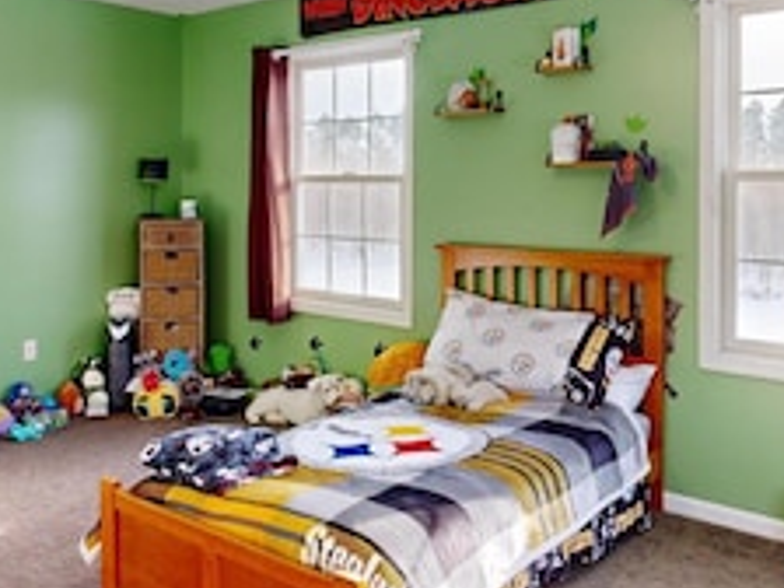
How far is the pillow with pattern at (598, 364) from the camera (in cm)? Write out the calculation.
Edge pixels: (617, 319), (573, 403)
Physical span ≈ 38.0 cm
Span in the image = √((617 - 573)² + (403 - 319)²) = 95 px
Focal length ≈ 870 px
Distance from the camera = focal length × physical span / span in the image = 870 × 38.0 / 95 = 348.0 cm
